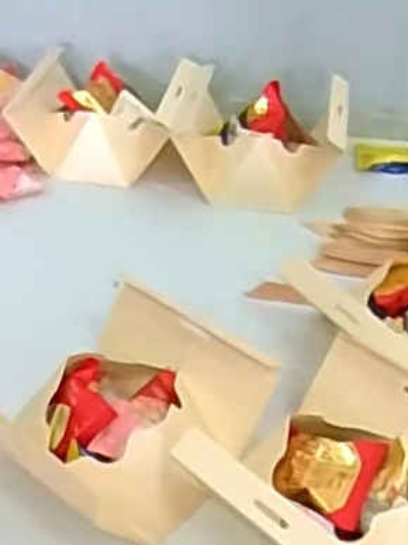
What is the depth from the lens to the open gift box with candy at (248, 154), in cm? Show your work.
Opposite edges: (156, 116), (349, 116)
Real span across the line of sight ≈ 17.1 cm
Apparent span = 349 - 156 = 193 px
Focal length ≈ 860 px
Distance from the camera = focal length · real span / apparent span = 860 · 17.1 / 193 = 76.2 cm
